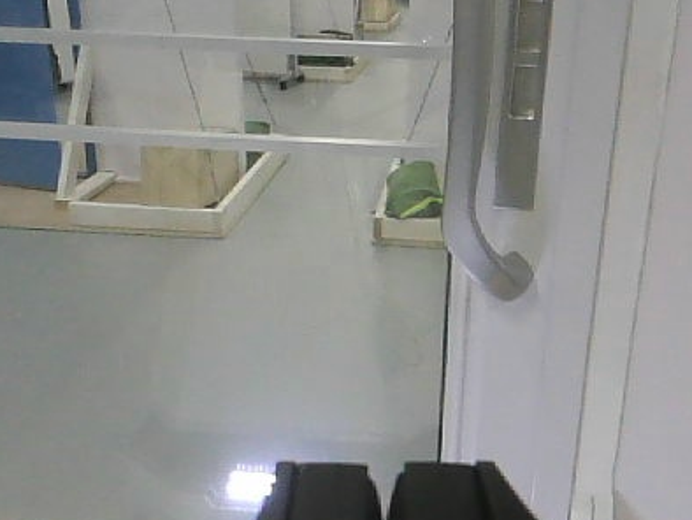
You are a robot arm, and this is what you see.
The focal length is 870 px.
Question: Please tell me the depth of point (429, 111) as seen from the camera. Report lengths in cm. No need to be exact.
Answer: Approx. 63 cm.

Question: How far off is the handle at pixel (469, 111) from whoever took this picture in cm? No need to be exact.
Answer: Approx. 52 cm.

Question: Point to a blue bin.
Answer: Not in this picture.

